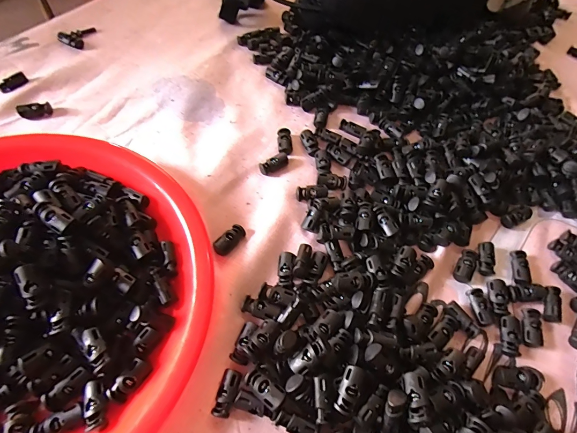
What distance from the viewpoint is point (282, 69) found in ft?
1.19

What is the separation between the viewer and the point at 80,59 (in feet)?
1.19

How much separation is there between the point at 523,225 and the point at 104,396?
1.148ft

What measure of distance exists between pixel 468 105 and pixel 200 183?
0.959 ft

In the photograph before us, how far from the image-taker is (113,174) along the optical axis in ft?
0.89

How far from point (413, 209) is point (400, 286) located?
0.221 feet

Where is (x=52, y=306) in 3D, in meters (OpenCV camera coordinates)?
(-0.147, 0.056, 0.206)

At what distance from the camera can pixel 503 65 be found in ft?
1.18

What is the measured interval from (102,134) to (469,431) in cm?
36.8

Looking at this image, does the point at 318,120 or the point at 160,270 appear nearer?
the point at 160,270

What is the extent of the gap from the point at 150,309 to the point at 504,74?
0.42 meters

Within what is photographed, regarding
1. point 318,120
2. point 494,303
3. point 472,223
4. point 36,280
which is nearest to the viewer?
point 36,280

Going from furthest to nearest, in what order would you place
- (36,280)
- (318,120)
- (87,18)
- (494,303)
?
(87,18), (318,120), (494,303), (36,280)

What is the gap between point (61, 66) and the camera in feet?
1.15

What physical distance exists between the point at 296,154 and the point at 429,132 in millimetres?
139

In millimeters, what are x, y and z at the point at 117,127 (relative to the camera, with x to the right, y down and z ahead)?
(-168, -87, 323)

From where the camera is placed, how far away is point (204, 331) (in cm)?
21.5

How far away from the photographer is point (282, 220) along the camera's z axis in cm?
27.9

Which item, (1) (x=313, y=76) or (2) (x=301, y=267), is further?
(1) (x=313, y=76)

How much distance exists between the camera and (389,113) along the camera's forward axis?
1.107ft

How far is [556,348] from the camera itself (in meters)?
0.24

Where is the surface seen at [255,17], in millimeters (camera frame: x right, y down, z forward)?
(-43, -262, 434)

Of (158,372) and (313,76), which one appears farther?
(313,76)
